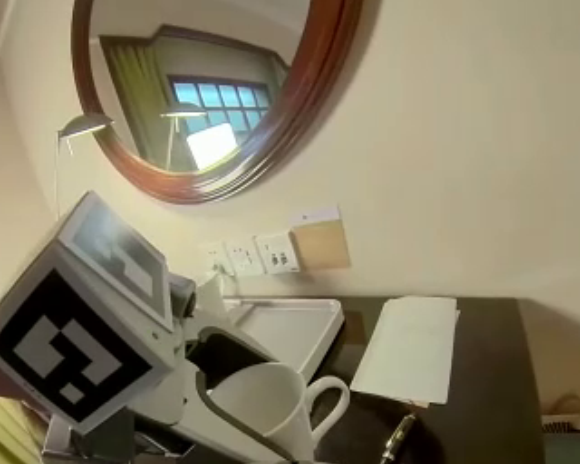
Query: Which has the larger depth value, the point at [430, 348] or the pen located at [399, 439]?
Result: the point at [430, 348]
